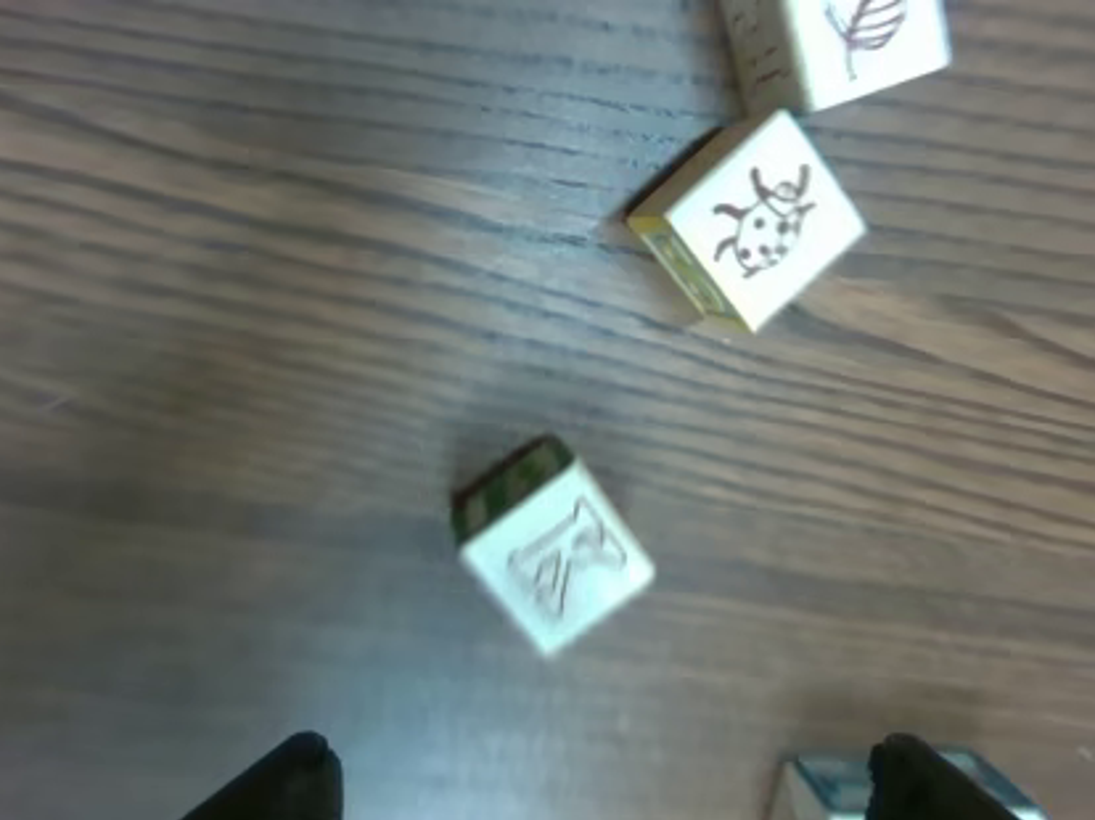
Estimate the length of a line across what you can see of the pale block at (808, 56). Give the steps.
Real span ≈ 4.2 cm
Endpoints: (733, 56), (948, 56)
Apparent span = 948 − 733 = 215 px
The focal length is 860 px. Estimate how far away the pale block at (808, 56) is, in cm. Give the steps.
Depth = focal length × real span ÷ apparent span = 860 × 4.2 ÷ 215 = 16.8 cm
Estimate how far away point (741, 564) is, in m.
0.214
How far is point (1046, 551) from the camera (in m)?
0.232
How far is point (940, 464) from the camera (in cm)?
21.9
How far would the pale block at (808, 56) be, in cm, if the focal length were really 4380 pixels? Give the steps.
Depth = focal length × real span ÷ apparent span = 4380 × 4.2 ÷ 215 = 85.6 cm
